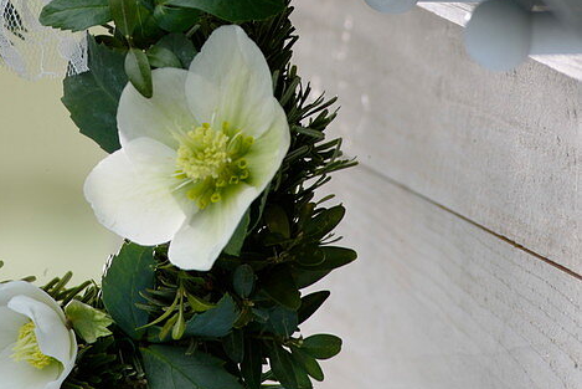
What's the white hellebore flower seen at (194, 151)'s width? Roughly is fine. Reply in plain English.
A gripper closing on the white hellebore flower seen at (194, 151) needs an opening of about 7 centimeters.
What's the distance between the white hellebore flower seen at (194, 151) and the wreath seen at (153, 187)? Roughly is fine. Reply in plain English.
The white hellebore flower seen at (194, 151) and the wreath seen at (153, 187) are 2 centimeters apart.
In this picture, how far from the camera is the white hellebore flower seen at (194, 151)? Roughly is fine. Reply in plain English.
The white hellebore flower seen at (194, 151) appears at a camera distance of 76 centimeters.
